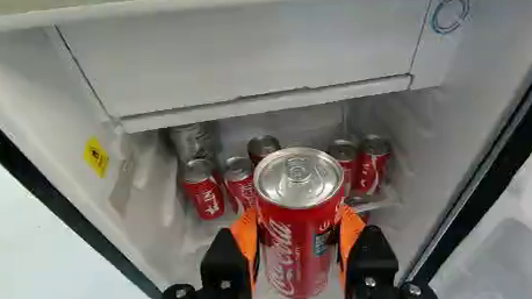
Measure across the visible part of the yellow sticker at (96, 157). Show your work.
True size: about 3.3 cm
Opposite edges: (86, 143), (106, 172)
Size in pixels = sqrt((106 - 86)^2 + (172 - 143)^2) = 35 px
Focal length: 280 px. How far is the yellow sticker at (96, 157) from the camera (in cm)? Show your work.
Depth = focal length * true size / size in pixels = 280 * 3.3 / 35 = 26.4 cm
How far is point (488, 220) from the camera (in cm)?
27.5
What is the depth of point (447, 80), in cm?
34.1
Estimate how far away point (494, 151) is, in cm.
31.2
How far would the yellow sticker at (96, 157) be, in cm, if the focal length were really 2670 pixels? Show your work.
Depth = focal length * true size / size in pixels = 2670 * 3.3 / 35 = 251.7 cm
